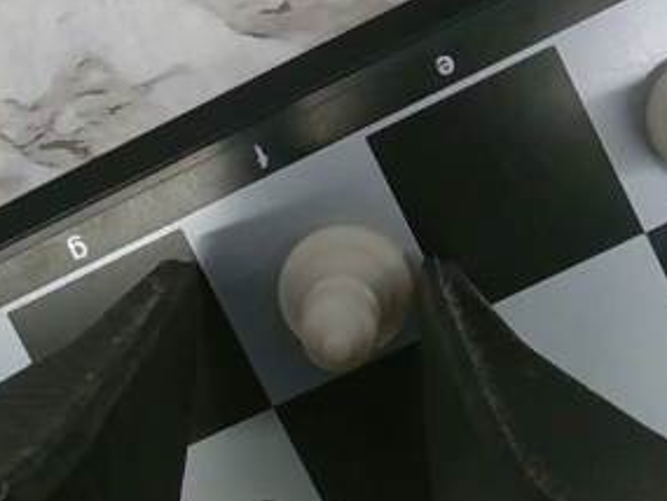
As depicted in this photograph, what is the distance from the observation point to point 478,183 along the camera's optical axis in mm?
153

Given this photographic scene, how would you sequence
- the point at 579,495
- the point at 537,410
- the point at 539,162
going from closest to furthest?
the point at 579,495, the point at 537,410, the point at 539,162

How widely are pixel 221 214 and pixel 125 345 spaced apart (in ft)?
0.168

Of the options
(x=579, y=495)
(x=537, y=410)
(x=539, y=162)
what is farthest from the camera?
(x=539, y=162)

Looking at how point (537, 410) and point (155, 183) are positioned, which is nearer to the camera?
point (537, 410)

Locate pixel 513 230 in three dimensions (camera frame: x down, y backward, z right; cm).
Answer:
(-0.3, -15.4, 2.7)

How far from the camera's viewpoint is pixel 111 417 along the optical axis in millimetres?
92

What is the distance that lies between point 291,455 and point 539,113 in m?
0.066

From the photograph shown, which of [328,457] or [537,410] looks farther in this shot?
[328,457]

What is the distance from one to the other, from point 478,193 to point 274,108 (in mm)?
33

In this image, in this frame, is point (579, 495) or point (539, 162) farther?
point (539, 162)

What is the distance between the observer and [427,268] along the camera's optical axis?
142mm

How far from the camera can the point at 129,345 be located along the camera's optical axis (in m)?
0.109

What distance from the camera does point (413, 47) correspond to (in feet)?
0.493

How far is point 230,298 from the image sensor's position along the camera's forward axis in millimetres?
160

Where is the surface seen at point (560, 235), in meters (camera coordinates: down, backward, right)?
(-0.003, -0.154, 0.035)

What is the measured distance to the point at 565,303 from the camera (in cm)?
15.6

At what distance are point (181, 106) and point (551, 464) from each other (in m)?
0.112

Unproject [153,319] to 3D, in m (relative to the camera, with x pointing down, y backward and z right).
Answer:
(0.008, -0.117, -0.020)

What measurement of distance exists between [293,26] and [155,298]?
62 millimetres

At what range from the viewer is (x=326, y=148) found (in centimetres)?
15.4

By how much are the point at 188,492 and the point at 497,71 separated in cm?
8.2

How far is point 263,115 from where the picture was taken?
0.154 m
